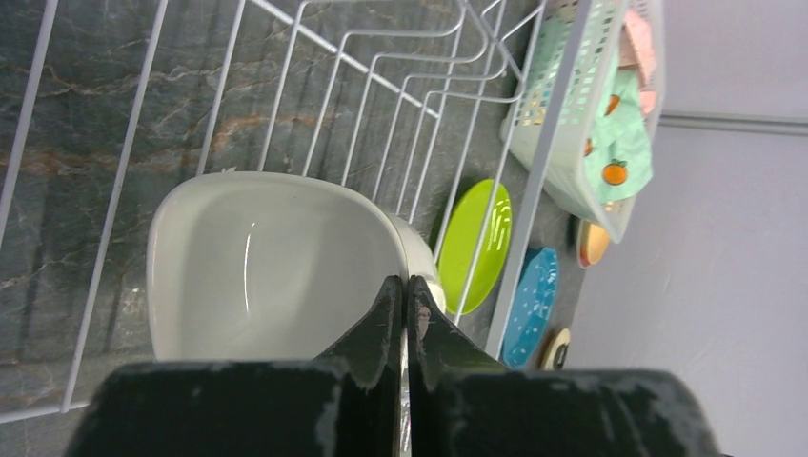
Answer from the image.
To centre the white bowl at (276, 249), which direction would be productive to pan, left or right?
left
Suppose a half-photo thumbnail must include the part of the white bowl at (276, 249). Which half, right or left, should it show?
left
